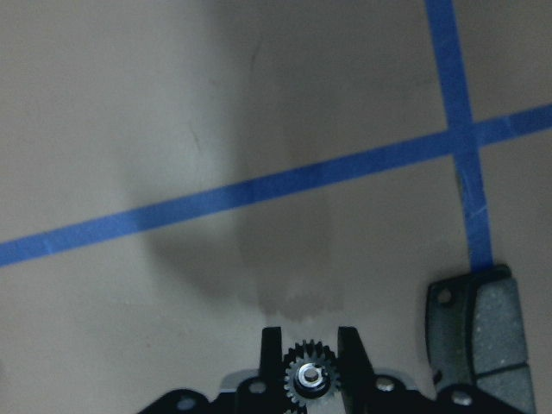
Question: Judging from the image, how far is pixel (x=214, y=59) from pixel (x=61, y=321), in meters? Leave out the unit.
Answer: 0.125

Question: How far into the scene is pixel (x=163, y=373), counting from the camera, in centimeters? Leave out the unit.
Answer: 17.8

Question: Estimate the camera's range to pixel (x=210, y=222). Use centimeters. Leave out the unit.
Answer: 16.2

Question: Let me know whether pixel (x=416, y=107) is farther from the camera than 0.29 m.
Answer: No.

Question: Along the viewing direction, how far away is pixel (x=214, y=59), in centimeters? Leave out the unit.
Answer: 14.7

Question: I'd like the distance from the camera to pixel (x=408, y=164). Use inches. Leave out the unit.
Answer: 6.3

